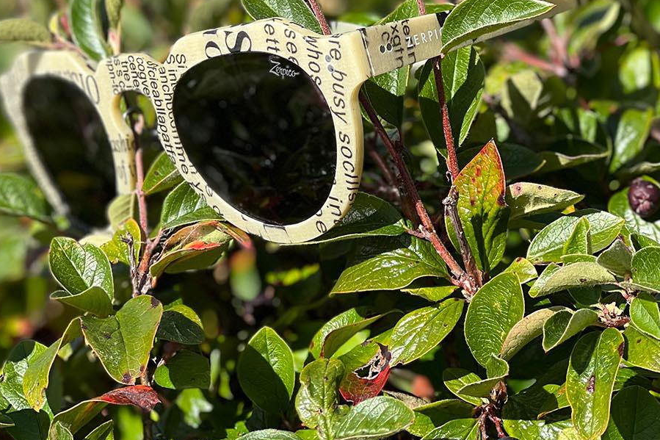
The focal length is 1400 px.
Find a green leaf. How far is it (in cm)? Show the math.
Pixel: (483, 206)
Opposite edges: (484, 272), (485, 145)
Apparent size = sqrt((485 - 484)^2 + (272 - 145)^2) = 127 px
Physical size ≈ 3.3 cm
Depth = focal length * physical size / apparent size = 1400 * 3.3 / 127 = 36.4 cm
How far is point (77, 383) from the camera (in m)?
0.44
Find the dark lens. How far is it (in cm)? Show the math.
Pixel: (258, 134)
Opposite edges: (202, 62), (317, 208)
Apparent size = sqrt((317 - 202)^2 + (208 - 62)^2) = 186 px
Physical size ≈ 5.6 cm
Depth = focal length * physical size / apparent size = 1400 * 5.6 / 186 = 42.2 cm
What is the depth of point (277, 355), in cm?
38.3
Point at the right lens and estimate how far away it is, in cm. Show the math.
Pixel: (71, 146)
Opposite edges: (42, 76), (103, 222)
Apparent size = sqrt((103 - 42)^2 + (222 - 76)^2) = 158 px
Physical size ≈ 5.7 cm
Depth = focal length * physical size / apparent size = 1400 * 5.7 / 158 = 50.5 cm
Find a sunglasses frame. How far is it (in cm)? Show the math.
Pixel: (270, 40)
Opposite edges: (20, 137), (623, 1)
Apparent size = sqrt((623 - 20)^2 + (137 - 1)^2) = 618 px
Physical size ≈ 17.0 cm
Depth = focal length * physical size / apparent size = 1400 * 17.0 / 618 = 38.5 cm
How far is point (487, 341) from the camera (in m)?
0.36
